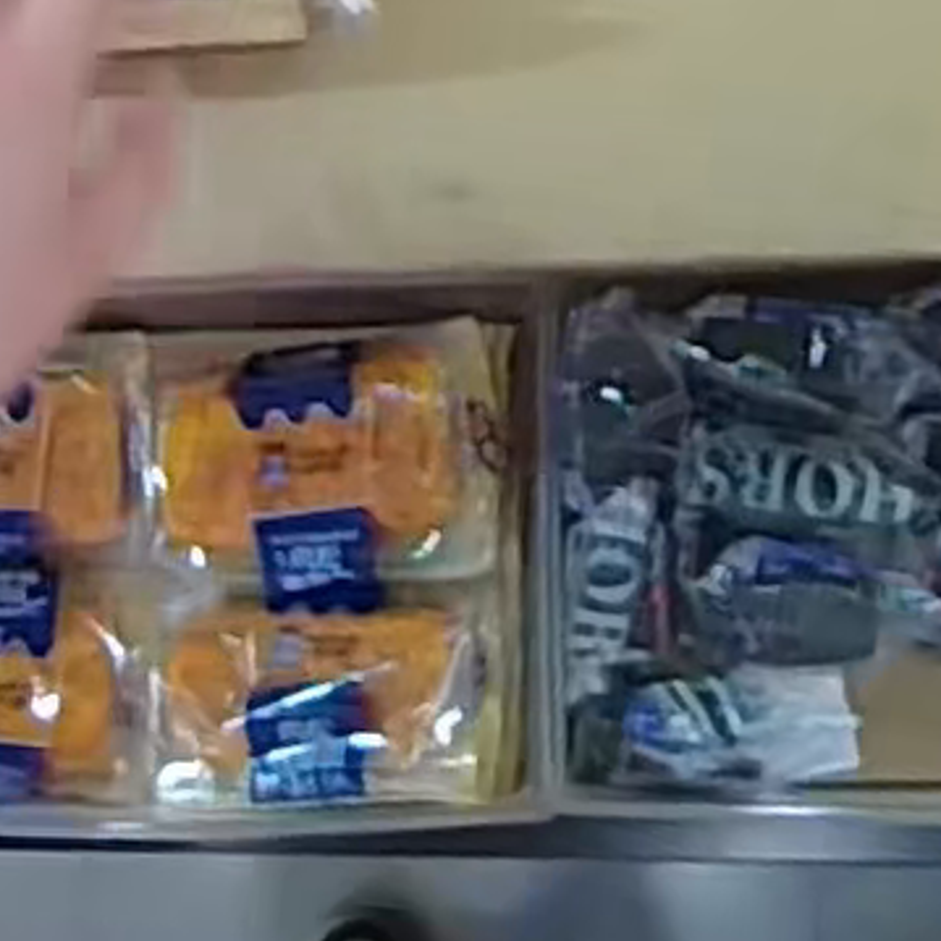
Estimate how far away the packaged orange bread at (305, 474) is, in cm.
70.3
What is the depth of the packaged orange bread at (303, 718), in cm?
70.5
